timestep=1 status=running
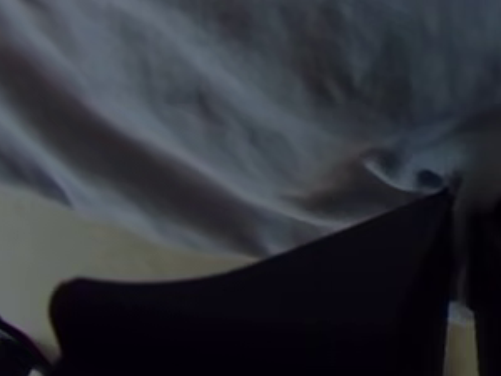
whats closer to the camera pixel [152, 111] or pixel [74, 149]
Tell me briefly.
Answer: The closer one is pixel [152, 111].
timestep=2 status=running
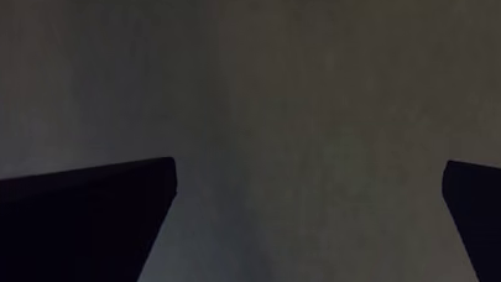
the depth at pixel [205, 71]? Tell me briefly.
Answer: I'd estimate 22.8 centimeters.
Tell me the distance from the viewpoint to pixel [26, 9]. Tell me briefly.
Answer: About 25.0 centimeters.
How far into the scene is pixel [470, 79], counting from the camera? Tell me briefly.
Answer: Somewhere near 20.0 centimeters.
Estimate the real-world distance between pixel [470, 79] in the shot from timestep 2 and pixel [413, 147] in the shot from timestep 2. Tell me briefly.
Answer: They're about 4.7 centimeters apart.
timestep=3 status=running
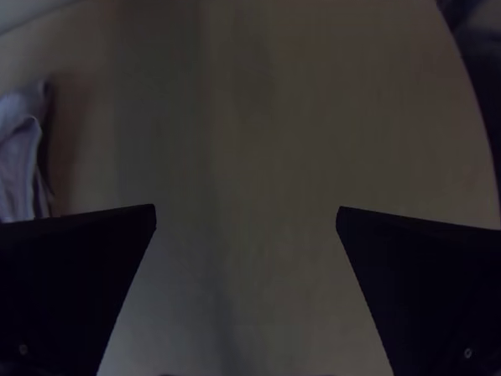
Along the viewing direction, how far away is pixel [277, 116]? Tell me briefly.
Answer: That's 26.6 centimeters.
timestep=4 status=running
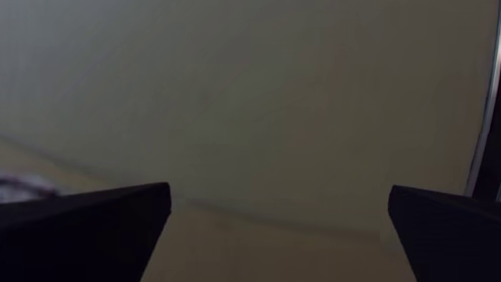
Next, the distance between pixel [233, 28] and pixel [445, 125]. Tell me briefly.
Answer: Around 40.5 centimeters.
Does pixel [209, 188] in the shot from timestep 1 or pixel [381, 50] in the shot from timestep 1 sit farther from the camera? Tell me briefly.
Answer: Pixel [209, 188] in the shot from timestep 1 is further away.
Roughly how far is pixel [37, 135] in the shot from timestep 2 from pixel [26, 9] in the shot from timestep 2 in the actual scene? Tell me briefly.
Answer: Roughly 8.4 centimeters.
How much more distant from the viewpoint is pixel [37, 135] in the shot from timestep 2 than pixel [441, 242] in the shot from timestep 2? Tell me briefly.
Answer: That's about 4.4 centimeters.
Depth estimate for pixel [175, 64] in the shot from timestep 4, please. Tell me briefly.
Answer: Roughly 56.7 centimeters from the viewpoint.
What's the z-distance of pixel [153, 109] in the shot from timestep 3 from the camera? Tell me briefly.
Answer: Estimated at 27.2 centimeters.
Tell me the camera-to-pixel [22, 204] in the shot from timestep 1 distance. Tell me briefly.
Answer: It's 20.0 centimeters away.
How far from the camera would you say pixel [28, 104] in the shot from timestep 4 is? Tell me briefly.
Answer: Roughly 60.1 centimeters.
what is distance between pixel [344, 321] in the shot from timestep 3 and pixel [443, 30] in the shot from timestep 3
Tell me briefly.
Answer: Just about 35.9 centimeters.
